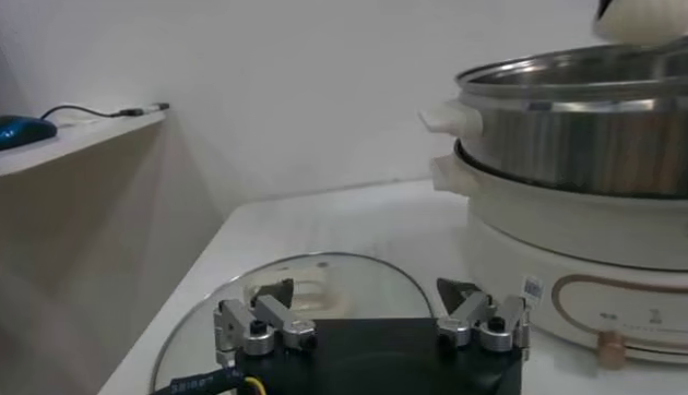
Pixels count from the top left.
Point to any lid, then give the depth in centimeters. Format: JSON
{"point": [312, 284], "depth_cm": 35.0}

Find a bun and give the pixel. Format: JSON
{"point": null}

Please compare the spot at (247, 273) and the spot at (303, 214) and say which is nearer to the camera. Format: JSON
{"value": "spot at (247, 273)"}

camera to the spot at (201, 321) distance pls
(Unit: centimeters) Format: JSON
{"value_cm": 41.3}

